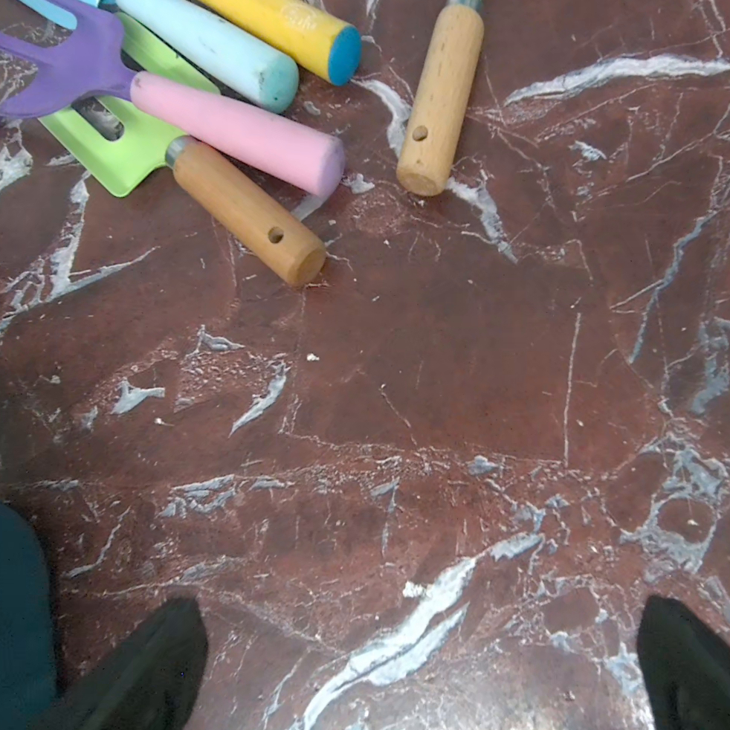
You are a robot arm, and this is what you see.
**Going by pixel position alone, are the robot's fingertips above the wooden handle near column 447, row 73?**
No

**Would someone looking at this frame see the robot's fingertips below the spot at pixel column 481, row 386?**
Yes

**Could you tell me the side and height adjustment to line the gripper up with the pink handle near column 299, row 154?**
2.1 in left, 2.2 in up

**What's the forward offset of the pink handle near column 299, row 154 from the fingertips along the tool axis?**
About 6.5 in

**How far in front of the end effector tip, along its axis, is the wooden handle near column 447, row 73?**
About 7.2 in

